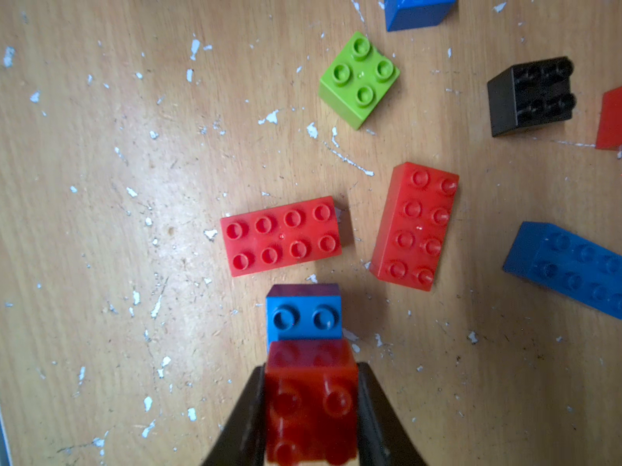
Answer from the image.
How far back from the lens is the blue brick at pixel (304,319)?
A: 6.2 centimetres
B: 10.0 centimetres
B
Is the lime green square at pixel (359,78) located more distant from the camera compared to the red square brick at pixel (310,403)?
A: No
B: Yes
B
distance camera the black square at pixel (530,96)
A: 14.4 centimetres
B: 53.1 centimetres
C: 27.7 centimetres
A
How far back from the lens is the spot at (403,215)?
A: 120.2 centimetres
B: 28.9 centimetres
C: 59.0 centimetres
D: 14.2 centimetres
D
What's the distance from my viewpoint to the spot at (355,258)?
A: 7.4 centimetres
B: 11.0 centimetres
C: 16.5 centimetres
C
